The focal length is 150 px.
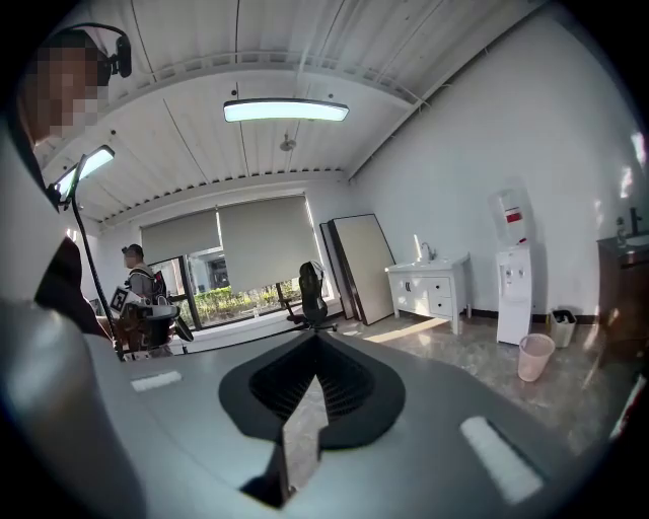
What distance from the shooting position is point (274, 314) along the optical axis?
8.380 feet

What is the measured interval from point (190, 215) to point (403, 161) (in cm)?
381.7

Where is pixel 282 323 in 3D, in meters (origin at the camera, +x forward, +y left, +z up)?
(2.445, 0.670, -1.145)

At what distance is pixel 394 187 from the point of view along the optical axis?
2238 millimetres

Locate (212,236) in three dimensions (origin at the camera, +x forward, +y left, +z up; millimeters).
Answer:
(2478, 2020, 369)

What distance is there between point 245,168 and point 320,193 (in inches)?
58.78

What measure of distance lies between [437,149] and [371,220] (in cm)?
160.3

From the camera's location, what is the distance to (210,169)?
6.308 ft

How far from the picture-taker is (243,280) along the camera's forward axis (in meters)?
2.556

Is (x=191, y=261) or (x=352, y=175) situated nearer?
(x=191, y=261)

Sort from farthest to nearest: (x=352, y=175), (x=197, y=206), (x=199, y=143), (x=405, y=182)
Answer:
(x=352, y=175), (x=197, y=206), (x=405, y=182), (x=199, y=143)

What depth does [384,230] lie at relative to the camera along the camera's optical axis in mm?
2707

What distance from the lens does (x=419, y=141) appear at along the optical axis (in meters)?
1.587

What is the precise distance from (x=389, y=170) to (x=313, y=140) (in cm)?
131.3

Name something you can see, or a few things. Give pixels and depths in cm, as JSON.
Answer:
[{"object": "cabinet", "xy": [432, 290], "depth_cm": 155.1}]

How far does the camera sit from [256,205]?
9.049ft

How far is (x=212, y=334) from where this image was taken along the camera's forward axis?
2090 mm

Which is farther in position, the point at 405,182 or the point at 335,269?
the point at 335,269
